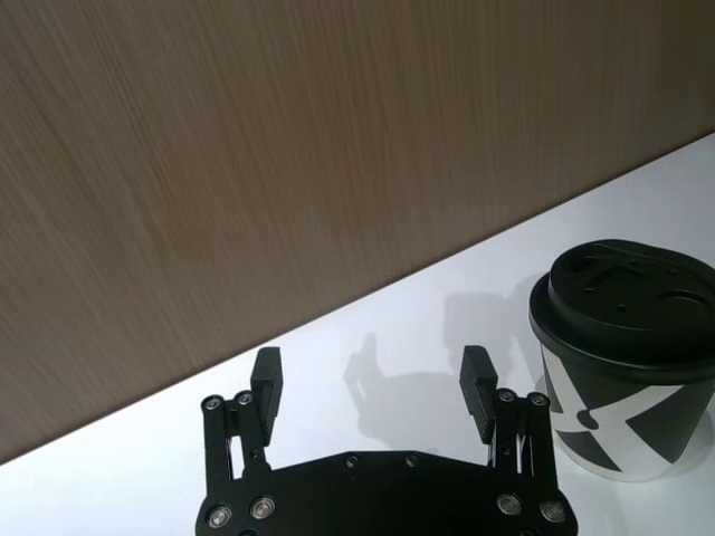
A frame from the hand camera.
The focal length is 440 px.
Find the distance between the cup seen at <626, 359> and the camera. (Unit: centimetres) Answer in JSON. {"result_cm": 17.7}
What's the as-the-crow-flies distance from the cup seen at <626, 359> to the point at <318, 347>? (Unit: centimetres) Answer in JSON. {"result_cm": 24.9}
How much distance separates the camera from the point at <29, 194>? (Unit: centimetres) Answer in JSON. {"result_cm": 27.9}
